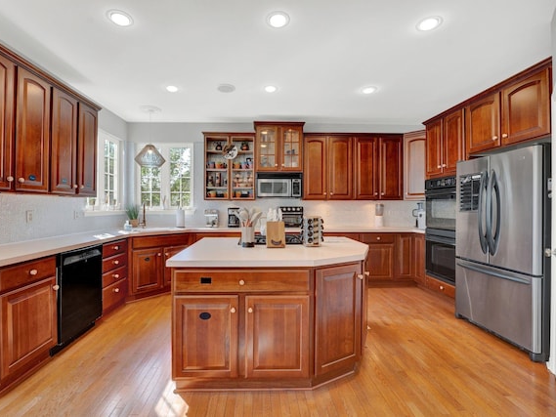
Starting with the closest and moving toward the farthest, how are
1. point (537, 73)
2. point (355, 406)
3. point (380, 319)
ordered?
point (355, 406) → point (537, 73) → point (380, 319)

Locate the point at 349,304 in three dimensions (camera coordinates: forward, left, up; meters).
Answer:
(2.24, -0.51, -0.69)

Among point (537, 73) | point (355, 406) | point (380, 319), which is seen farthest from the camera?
point (380, 319)

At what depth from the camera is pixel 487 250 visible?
305cm

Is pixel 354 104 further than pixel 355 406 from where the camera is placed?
Yes

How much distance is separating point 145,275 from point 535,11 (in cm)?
456

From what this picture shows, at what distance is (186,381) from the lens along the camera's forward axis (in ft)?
6.70

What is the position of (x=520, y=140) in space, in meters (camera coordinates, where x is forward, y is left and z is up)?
(2.97, -2.26, 0.64)

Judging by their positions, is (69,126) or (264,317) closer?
(264,317)

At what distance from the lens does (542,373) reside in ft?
7.87

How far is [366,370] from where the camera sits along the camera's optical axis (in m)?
2.39

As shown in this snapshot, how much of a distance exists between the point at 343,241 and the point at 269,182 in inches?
89.4

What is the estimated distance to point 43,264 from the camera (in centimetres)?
230

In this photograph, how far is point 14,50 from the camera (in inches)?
105

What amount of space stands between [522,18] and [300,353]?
9.29 feet

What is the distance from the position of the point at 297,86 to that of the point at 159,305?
313 cm

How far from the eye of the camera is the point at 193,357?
2.01m

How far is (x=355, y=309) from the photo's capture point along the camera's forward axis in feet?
7.48

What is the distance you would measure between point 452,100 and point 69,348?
16.5ft

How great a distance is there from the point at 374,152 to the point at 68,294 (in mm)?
4508

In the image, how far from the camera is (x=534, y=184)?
263 centimetres

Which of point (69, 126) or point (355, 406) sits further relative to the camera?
point (69, 126)

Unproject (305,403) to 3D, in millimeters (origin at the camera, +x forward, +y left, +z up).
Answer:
(1954, -170, -1228)
